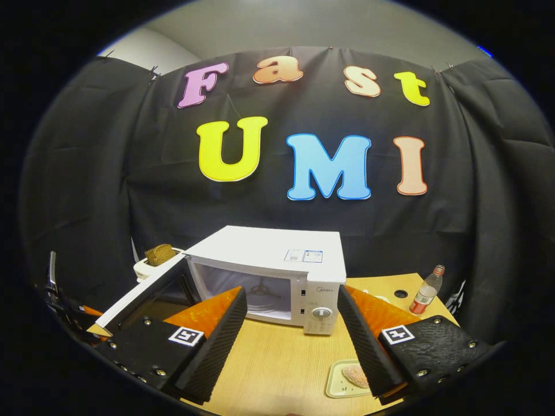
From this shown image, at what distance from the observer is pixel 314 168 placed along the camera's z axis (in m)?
0.685

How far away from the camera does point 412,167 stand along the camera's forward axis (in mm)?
605

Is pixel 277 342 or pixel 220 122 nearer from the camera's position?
pixel 277 342

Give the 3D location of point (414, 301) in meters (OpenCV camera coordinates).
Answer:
(0.387, 0.304, 0.351)

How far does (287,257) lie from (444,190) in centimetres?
77.1

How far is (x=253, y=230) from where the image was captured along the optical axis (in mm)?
643

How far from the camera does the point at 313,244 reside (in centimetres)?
49.5

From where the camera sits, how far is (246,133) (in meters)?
0.679

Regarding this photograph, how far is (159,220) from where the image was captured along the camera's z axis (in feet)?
2.645

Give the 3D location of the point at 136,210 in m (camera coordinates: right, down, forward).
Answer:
(-0.742, 0.006, 0.754)

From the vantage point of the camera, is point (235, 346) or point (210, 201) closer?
point (235, 346)

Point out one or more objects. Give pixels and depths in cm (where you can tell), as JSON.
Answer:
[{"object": "bottle", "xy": [426, 292], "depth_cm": 31.7}, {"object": "food", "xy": [354, 376]}, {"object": "microwave oven", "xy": [279, 274], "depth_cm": 37.2}, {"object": "tray", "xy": [333, 386]}, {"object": "table", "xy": [279, 364]}, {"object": "door", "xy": [137, 300]}]

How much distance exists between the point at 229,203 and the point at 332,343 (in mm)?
684

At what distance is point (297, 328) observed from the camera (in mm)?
414

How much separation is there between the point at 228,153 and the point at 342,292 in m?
0.719

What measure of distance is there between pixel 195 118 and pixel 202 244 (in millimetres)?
631

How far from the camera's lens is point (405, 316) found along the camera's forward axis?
7.3 cm

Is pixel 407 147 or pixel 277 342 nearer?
pixel 277 342
